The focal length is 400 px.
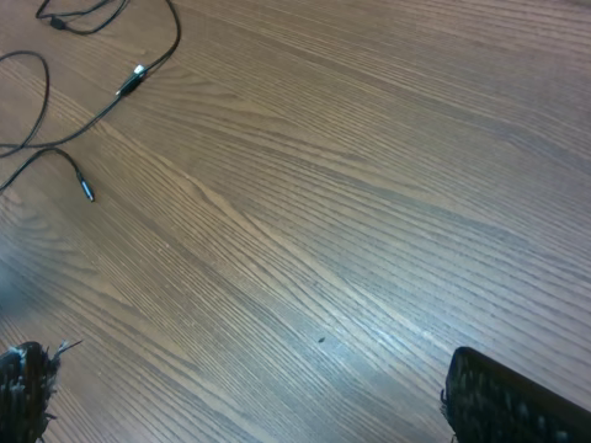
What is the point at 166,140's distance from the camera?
1.678ft

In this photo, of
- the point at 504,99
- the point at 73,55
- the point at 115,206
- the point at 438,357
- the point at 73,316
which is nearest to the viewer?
the point at 438,357

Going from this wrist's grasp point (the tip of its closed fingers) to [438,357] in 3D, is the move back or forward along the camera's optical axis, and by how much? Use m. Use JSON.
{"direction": "forward", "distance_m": 0.275}

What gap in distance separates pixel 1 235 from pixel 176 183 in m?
0.28

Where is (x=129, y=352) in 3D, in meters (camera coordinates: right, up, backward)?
(-0.186, -0.148, -0.432)

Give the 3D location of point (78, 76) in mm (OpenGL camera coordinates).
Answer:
(-339, 226, -589)

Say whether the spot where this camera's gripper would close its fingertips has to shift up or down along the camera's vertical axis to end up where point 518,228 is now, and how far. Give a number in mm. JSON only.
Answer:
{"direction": "up", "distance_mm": 28}

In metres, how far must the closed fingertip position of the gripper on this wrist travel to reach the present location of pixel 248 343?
0.33

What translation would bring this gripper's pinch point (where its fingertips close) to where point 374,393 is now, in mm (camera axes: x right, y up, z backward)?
(81, -122, -277)

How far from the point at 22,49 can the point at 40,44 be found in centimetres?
3.8

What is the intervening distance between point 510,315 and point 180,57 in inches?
19.98

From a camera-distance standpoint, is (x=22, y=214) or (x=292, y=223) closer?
(x=292, y=223)

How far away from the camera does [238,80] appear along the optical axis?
1.695 ft

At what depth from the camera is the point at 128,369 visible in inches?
16.79

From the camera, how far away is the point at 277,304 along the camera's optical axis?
16.31 inches

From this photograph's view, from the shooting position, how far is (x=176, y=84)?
21.22 inches

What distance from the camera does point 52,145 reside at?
0.56 metres

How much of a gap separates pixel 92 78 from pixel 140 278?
1.110ft

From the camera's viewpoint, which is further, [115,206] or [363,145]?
[115,206]

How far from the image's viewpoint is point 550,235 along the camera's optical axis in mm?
382

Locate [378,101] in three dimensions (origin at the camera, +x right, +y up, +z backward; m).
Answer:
(0.093, 0.136, -0.463)

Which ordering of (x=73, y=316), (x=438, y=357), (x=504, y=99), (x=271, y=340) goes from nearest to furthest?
(x=438, y=357) → (x=271, y=340) → (x=504, y=99) → (x=73, y=316)

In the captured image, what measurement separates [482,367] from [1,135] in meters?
0.73

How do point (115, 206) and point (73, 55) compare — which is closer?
point (115, 206)

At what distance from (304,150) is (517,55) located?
0.798 feet

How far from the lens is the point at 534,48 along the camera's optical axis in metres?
0.44

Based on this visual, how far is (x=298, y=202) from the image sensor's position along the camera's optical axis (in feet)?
1.46
